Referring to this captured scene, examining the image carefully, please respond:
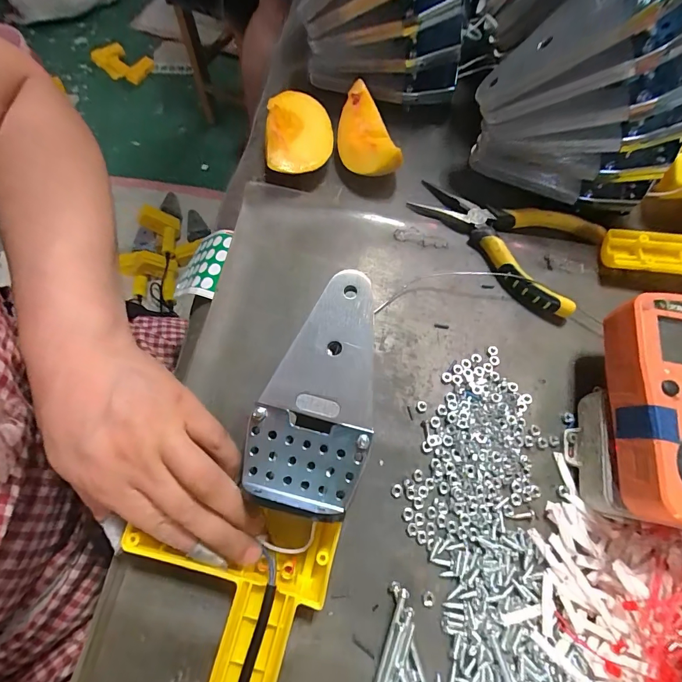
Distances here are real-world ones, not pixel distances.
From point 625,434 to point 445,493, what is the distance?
0.108 meters

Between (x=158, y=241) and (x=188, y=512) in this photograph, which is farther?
(x=158, y=241)

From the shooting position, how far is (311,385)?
0.726 feet

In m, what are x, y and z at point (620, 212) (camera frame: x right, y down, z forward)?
(0.231, -0.106, 0.312)

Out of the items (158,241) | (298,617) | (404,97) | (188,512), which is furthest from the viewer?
(158,241)

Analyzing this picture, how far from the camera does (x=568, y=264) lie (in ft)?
1.001

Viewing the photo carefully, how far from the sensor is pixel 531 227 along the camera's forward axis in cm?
31.2

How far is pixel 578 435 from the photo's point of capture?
0.253m

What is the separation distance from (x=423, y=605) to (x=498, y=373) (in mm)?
155

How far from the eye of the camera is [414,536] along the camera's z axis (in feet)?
0.767

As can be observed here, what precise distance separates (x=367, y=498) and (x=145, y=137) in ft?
5.471

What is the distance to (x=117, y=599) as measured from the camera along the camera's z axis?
222 mm

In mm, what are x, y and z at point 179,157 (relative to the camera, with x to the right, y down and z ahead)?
(-602, -684, 1409)

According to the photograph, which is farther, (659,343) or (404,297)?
(404,297)

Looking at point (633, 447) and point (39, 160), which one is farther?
point (39, 160)

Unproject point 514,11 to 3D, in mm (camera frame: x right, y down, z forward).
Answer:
(131, -249, 286)

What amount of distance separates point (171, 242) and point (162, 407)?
1069 mm

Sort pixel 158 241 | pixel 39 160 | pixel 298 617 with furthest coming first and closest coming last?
pixel 158 241 > pixel 39 160 > pixel 298 617

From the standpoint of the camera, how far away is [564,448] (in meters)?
0.254

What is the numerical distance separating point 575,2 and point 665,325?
209 millimetres

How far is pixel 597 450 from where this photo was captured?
236mm

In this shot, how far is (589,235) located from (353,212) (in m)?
0.194

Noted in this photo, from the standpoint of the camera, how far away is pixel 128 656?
21.2 cm
